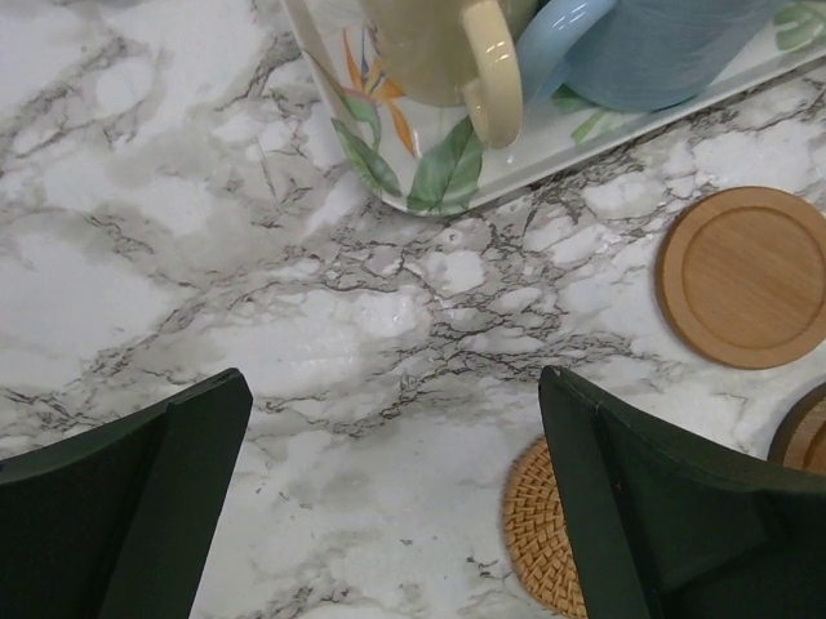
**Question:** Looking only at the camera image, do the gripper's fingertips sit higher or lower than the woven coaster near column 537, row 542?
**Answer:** In the camera image, the gripper's fingertips appear higher than the woven coaster near column 537, row 542.

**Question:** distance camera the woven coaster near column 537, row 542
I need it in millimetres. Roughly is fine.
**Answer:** Approximately 245 mm.

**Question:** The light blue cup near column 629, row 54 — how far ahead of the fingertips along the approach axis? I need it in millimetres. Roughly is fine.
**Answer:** About 133 mm along the axis.

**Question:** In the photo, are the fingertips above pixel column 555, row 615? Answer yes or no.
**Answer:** Yes.

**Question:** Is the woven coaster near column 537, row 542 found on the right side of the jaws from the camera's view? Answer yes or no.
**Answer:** yes

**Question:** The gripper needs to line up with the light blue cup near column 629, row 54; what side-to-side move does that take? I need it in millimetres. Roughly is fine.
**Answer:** 96 mm to the right or so.

